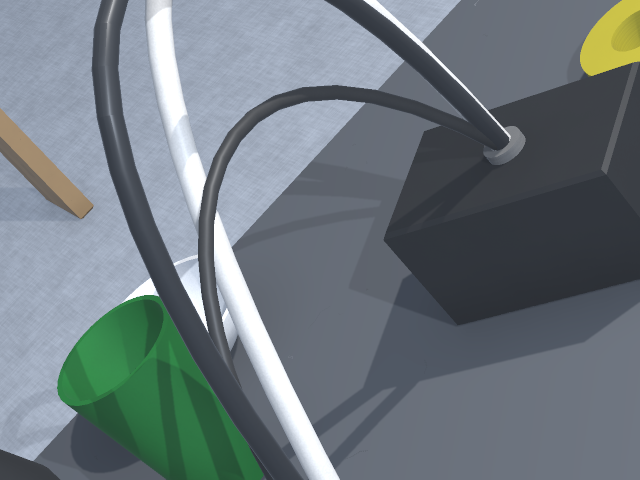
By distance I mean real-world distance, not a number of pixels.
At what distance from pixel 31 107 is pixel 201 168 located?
9.838 ft

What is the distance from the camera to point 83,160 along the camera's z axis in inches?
137.27

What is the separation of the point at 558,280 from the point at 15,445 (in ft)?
6.809

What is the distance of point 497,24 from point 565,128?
260mm

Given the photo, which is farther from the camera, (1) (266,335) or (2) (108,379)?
(2) (108,379)

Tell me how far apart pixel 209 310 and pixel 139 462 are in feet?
1.084

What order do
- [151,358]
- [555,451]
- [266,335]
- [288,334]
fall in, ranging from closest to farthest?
[266,335] < [555,451] < [151,358] < [288,334]

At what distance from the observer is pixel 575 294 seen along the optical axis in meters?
0.978

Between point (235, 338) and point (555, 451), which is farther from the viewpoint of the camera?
point (235, 338)

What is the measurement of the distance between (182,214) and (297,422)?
2.316 meters

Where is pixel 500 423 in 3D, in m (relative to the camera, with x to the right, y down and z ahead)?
(0.081, 0.082, 0.950)

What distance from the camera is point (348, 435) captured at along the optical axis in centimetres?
101.6

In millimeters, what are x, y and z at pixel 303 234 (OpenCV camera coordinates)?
(-9, -3, 1176)

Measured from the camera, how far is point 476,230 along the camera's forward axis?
0.965m

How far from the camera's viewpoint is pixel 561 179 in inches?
36.57

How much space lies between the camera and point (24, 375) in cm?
309.0

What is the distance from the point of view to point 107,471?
1.131 meters

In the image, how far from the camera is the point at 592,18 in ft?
3.754

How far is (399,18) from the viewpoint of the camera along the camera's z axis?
3.136 metres

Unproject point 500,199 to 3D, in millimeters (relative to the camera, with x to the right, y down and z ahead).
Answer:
(81, -18, 948)

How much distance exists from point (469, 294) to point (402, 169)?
17.3cm

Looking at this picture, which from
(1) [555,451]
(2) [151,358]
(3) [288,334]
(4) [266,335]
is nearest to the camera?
(4) [266,335]
